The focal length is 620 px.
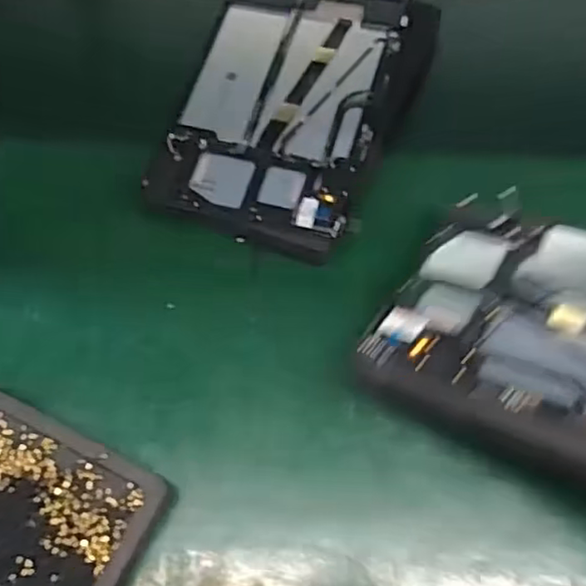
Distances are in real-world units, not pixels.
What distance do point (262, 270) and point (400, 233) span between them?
0.099 m

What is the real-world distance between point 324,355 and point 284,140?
0.170m

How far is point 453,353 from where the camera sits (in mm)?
356

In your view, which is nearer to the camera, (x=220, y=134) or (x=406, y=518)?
(x=406, y=518)

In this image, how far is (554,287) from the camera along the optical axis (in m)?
0.383

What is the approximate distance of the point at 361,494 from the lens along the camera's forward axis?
14.67 inches

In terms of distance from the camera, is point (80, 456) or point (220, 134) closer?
point (80, 456)

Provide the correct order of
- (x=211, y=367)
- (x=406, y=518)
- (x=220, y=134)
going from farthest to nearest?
(x=220, y=134) → (x=211, y=367) → (x=406, y=518)

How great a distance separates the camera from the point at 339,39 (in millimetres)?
515

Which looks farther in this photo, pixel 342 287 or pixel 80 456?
pixel 342 287

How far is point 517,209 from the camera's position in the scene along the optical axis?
423 mm

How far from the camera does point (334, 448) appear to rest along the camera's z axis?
0.385 m

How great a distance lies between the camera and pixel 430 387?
1.140 ft

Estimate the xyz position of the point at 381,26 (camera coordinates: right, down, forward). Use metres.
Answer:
(0.069, -0.207, 0.518)

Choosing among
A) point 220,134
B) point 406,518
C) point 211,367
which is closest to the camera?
point 406,518

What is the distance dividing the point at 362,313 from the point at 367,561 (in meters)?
0.154

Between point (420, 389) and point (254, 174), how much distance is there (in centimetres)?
20.3

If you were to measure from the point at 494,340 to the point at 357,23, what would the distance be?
0.298 metres

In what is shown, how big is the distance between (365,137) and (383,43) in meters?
0.089

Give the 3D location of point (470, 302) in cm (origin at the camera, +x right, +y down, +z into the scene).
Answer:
(10.6, 0.8, 38.1)

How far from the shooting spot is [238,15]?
1.752 ft

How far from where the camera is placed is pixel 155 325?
16.85 inches

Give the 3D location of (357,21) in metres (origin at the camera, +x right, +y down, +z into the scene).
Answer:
(0.050, -0.214, 0.523)
